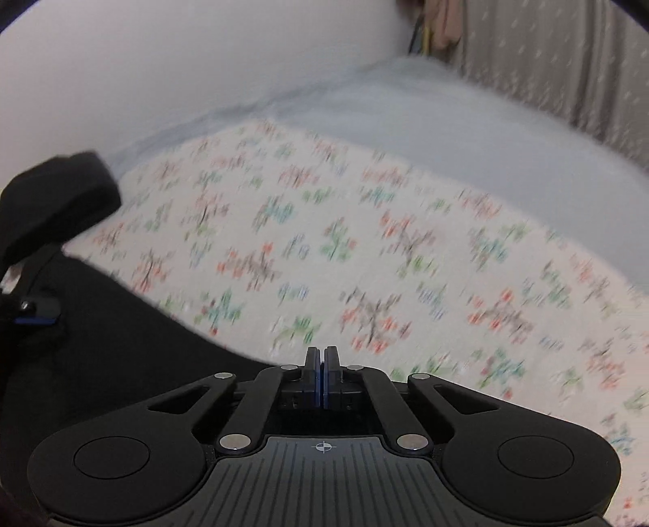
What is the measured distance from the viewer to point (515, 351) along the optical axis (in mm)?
234

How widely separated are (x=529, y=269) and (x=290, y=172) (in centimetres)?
34.8

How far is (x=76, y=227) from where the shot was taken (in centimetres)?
30.7

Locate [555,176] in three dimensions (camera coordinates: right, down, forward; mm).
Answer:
(469, -213, 458)

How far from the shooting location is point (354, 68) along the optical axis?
139.3 cm

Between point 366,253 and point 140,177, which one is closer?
point 366,253

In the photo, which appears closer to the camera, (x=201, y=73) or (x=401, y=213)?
(x=401, y=213)

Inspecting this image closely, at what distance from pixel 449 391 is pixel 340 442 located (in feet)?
0.13

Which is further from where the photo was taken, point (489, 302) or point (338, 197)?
point (338, 197)

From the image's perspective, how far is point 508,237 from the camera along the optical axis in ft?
1.09

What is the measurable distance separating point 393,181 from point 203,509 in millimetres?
433

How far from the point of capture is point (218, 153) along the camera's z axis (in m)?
0.45

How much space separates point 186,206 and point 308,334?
252 millimetres

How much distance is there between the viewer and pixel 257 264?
1.021 feet

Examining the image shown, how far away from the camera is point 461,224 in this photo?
0.35m

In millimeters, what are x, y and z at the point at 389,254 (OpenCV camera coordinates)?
(68, -29, 316)

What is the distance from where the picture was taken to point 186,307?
10.74 inches

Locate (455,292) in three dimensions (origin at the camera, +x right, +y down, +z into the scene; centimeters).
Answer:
(12.8, 1.1, 28.0)

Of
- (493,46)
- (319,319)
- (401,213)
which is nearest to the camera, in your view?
(319,319)

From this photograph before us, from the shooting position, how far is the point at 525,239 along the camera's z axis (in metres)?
0.33

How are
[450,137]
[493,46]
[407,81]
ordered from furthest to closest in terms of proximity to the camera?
[493,46], [407,81], [450,137]

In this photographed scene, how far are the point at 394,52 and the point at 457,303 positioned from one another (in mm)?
1916

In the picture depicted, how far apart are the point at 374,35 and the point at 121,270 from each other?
180.9 cm
